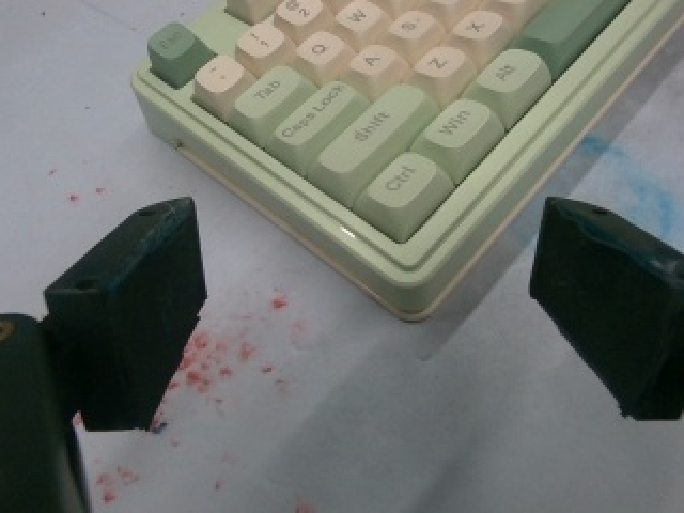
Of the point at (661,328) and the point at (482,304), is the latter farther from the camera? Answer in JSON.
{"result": true}
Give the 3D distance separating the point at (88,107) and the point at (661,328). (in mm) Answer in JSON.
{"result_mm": 243}
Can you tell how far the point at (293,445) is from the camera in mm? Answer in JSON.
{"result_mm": 123}
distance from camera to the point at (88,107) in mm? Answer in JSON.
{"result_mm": 222}
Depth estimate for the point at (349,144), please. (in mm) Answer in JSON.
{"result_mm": 131}
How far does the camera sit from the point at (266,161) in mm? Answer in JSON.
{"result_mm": 141}
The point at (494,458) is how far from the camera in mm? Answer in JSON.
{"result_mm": 111}
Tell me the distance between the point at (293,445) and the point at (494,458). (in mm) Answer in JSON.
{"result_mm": 51}
